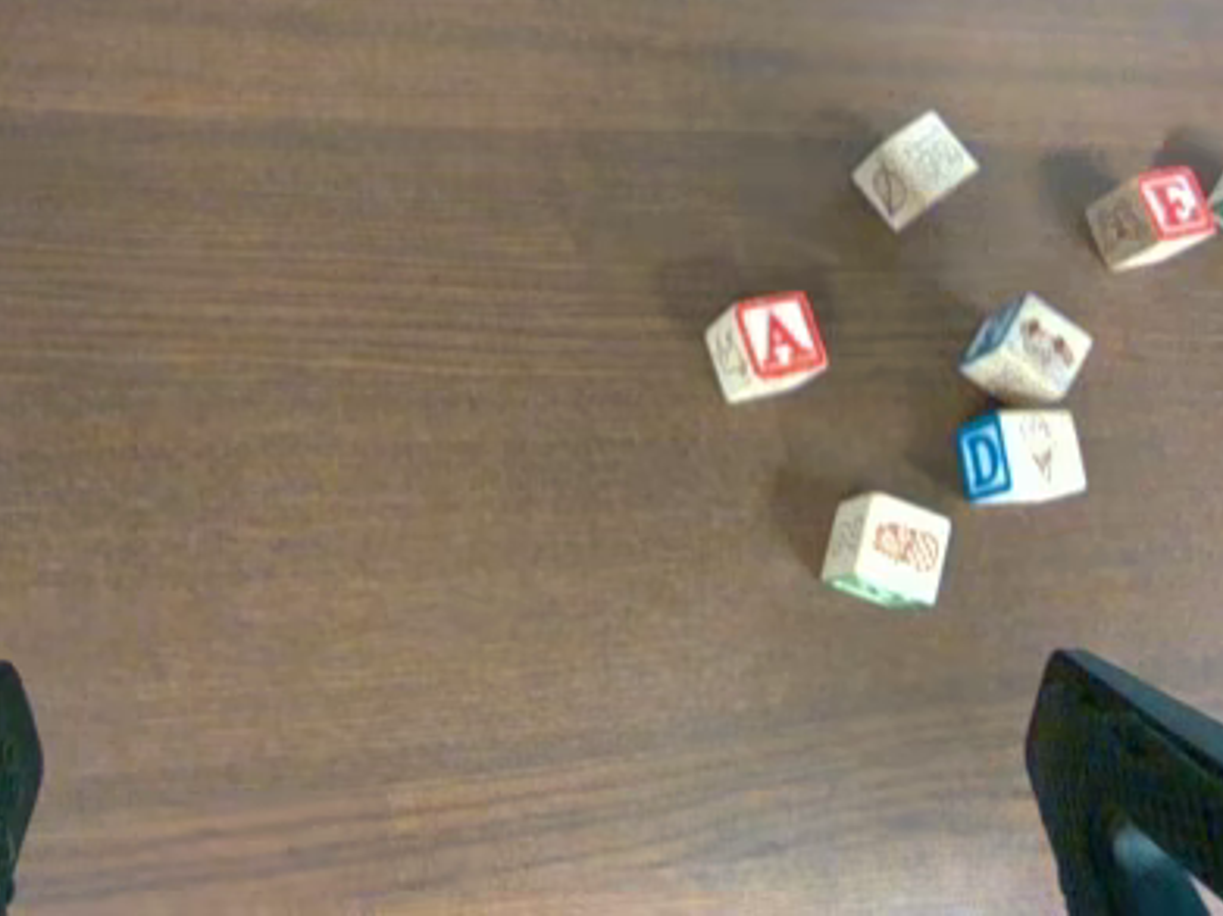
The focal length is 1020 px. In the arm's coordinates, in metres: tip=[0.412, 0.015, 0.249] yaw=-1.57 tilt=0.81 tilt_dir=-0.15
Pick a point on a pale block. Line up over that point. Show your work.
Pale block: pixel (918, 167)
Spot straight below the gripper: (415, 714)
Error right in the image ≈ 0.188 m
Error up in the image ≈ 0.207 m
Image right, in the arm's axes = (cos(yaw), sin(yaw)) = (cos(-1.57), sin(-1.57)) = (0.001, -1.000)
Image up, in the arm's axes = (-sin(yaw), cos(yaw)) = (1.000, 0.001)
Move = error right * image right + error up * image up = 0.188 * (0.001, -1.000) + 0.207 * (1.000, 0.001) = (0.207, -0.188) m
New position = tip + move = (0.412, 0.015) + (0.207, -0.188) = (0.619, -0.173) m
Length of the move = sqrt(0.207^2 + (-0.188)^2) = 0.280 m
Already lined up (within 0.02 m)? 0.280 >= 0.02, so no
